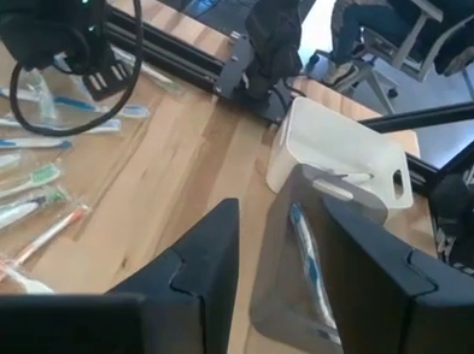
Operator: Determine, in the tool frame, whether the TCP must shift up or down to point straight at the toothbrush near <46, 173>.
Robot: Down.
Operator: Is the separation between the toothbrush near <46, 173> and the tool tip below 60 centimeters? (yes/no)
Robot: Yes.
